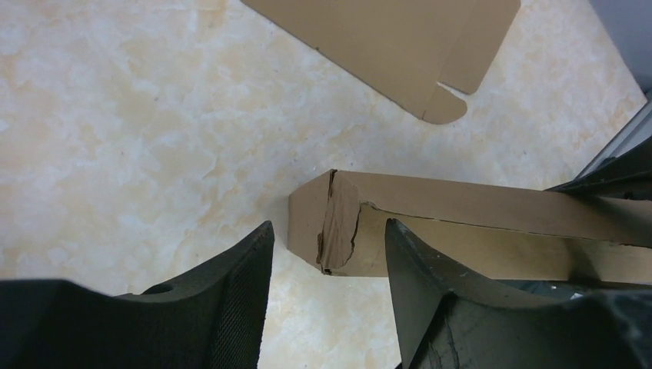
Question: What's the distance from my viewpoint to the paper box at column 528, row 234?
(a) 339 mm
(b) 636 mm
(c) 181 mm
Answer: c

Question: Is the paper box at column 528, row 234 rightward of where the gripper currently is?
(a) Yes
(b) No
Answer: a

